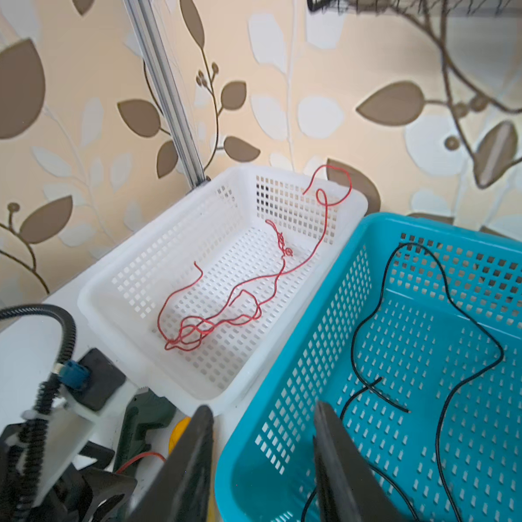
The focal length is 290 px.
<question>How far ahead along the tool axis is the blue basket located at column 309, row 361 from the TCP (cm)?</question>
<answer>16.1</answer>
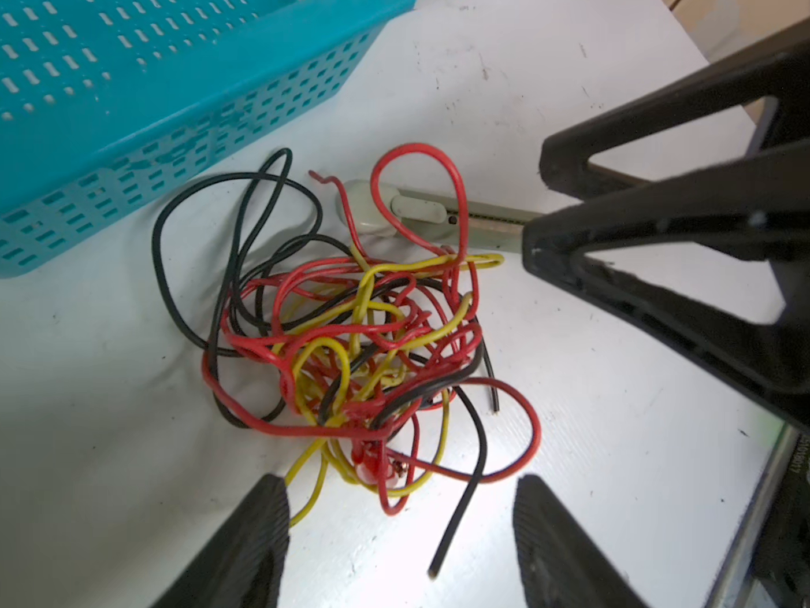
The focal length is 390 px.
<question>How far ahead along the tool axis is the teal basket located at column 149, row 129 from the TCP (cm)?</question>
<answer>3.9</answer>
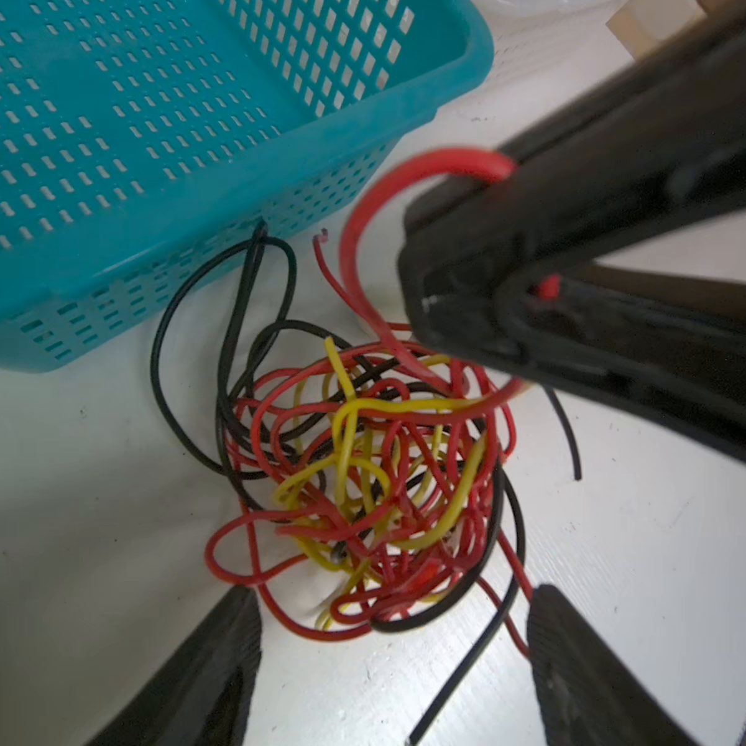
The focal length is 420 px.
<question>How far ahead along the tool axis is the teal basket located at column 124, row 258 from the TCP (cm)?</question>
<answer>4.3</answer>
